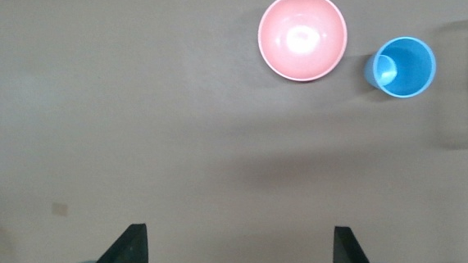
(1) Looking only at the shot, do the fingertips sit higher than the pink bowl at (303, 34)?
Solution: No.
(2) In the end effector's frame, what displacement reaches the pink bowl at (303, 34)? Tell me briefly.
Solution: 3.1 inches right, 6.1 inches up and 15.2 inches forward.
